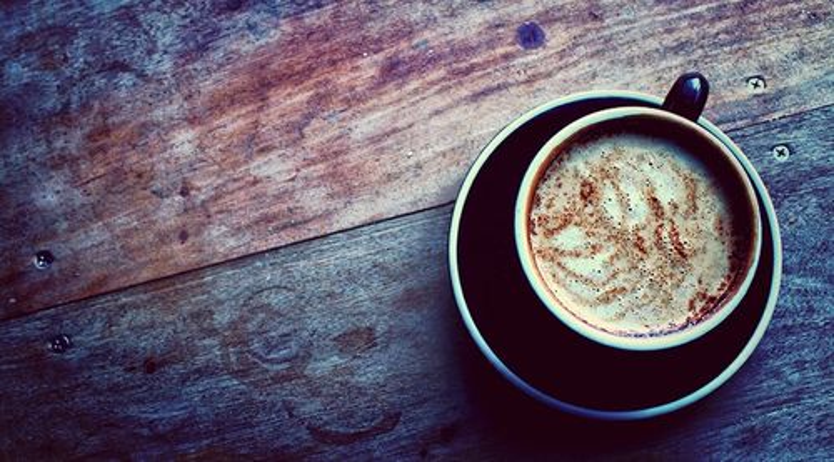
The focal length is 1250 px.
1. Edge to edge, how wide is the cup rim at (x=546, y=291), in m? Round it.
0.10
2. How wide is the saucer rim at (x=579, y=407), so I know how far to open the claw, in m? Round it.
0.15
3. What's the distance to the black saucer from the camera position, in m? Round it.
0.53
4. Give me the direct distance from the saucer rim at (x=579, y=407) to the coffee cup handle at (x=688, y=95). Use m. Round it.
0.14
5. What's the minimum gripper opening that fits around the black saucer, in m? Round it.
0.14
